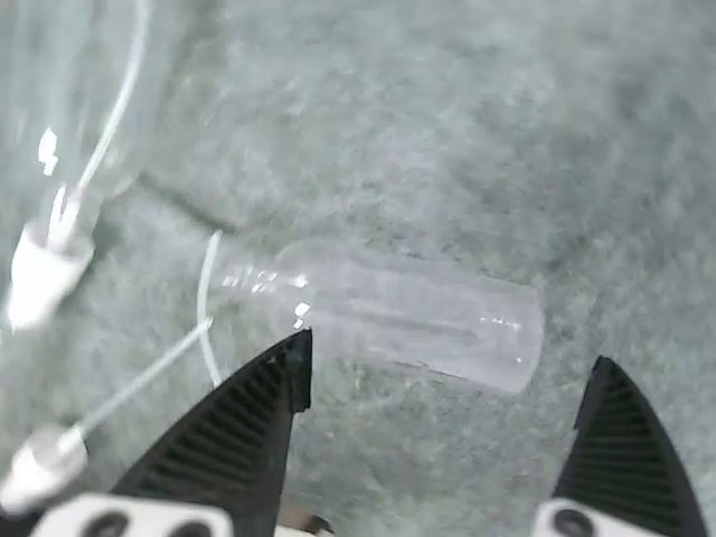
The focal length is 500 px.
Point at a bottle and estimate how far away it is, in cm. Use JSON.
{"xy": [441, 319], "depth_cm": 21.0}
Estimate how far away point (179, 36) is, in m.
0.18
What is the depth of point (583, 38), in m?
0.18
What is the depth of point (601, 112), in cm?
19.1
